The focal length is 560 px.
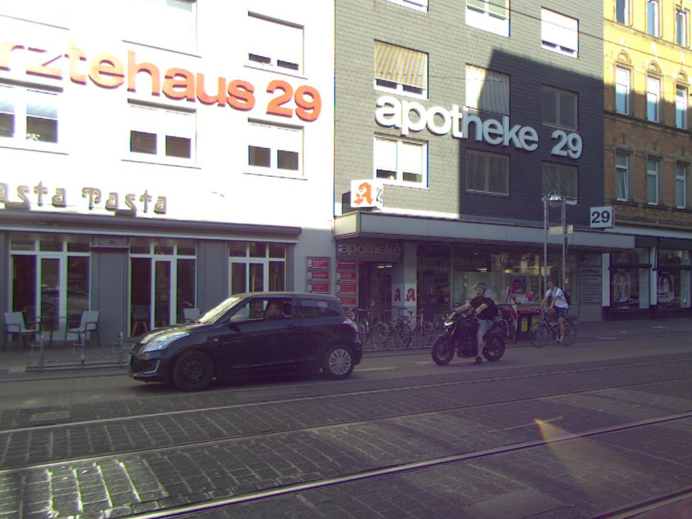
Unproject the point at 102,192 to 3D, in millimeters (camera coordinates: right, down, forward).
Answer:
(-6379, -1679, 15116)

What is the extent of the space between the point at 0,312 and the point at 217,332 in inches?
327

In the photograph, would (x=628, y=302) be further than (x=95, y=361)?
Yes

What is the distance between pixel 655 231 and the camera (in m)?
26.1

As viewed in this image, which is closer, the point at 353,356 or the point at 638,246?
the point at 353,356

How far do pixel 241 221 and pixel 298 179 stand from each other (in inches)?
91.8

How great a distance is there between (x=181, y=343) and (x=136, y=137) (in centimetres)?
1382

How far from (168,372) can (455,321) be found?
5.86 m

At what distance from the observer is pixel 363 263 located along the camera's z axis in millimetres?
21558

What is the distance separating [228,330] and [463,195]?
13699 millimetres

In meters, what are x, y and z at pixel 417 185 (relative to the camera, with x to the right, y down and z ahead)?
(2.53, -2.49, 19.57)

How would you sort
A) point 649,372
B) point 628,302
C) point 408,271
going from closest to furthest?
point 649,372
point 408,271
point 628,302

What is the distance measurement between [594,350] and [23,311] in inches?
589

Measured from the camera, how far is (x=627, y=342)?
14659 millimetres

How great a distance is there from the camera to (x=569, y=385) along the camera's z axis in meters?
7.66

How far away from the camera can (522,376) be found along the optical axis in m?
8.37

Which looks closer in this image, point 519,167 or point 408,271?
point 408,271

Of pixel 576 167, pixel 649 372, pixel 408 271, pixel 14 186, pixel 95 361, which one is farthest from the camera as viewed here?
pixel 576 167

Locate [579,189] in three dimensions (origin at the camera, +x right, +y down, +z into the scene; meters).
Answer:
(10.03, -2.88, 23.57)

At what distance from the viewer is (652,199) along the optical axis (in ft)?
86.4

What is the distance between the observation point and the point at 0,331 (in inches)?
547

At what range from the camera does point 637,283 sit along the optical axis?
26.3m

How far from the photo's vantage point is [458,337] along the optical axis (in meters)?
11.7
